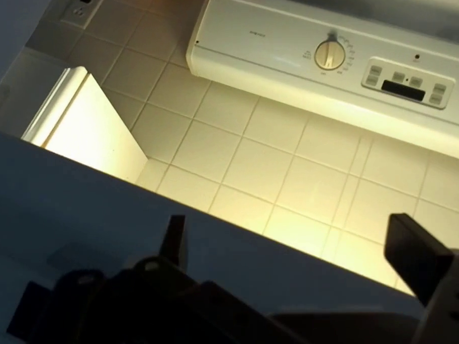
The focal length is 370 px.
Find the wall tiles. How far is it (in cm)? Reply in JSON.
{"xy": [258, 183], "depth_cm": 77.5}
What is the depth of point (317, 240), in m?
0.737
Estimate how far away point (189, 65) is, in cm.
77.0
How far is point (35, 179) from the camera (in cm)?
23.7
